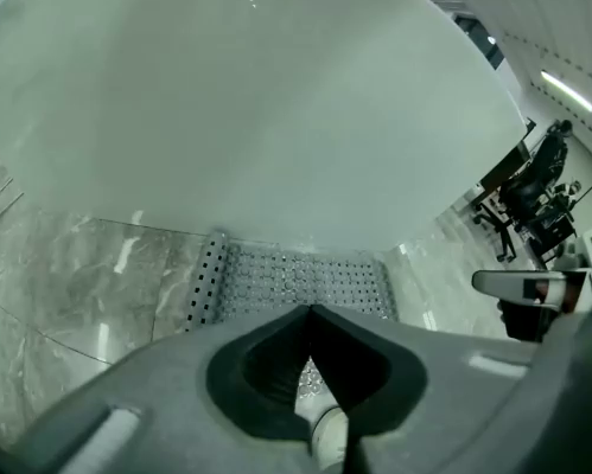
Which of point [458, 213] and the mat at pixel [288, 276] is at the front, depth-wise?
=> The mat at pixel [288, 276]
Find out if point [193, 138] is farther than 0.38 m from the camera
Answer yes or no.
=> No
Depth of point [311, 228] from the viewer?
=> 0.452 m
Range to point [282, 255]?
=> 0.487 m
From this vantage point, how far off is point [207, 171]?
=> 0.292 m
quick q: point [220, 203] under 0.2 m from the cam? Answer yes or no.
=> No
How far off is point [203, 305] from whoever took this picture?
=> 0.337 m
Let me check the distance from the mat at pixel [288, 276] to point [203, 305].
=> 0.211 m
